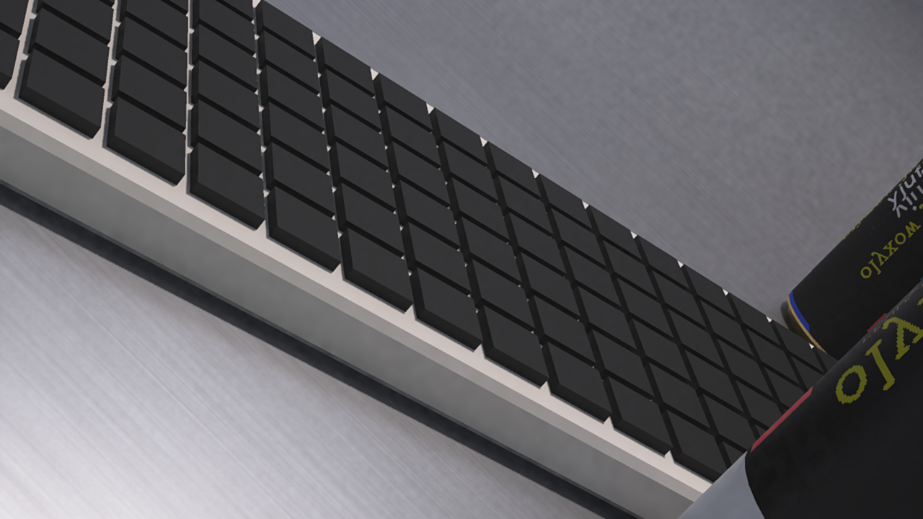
(1) How far into the scene is the keyboard at column 390, row 240, counting from the camera, in millimeters? Roughly is fine. Leave out the unit.
Solution: 360
(2) the depth at the spot at pixel column 805, row 280, in millimeters? Roughly is fine. Leave out the unit.
Solution: 575
(3) Quick check: how far is the keyboard at column 390, row 240 from the spot at pixel column 25, row 11, in millimeters? Roughly is fine. Leave out the unit.
Solution: 92
(4) The spot at pixel column 197, row 80 is how far from the camera, in millimeters? Roughly is fine. Leave out the unit.
Solution: 358
(5) what depth is the spot at pixel column 92, row 295 at
Report lengths in millimeters. Roughly is fine. Leave out the unit.
Solution: 299
(6) Is the spot at pixel column 501, row 223 less than 200 millimetres out from the lens? Return a boolean.
Solution: False
(7) Depth reading at the spot at pixel column 689, row 329, in millimeters? Roughly is fine. Leave out the unit.
Solution: 445
(8) I want to know how far the spot at pixel column 904, row 385 is from the camera. Report lengths in millimeters. Roughly is fine. Leave out the unit.
Solution: 303
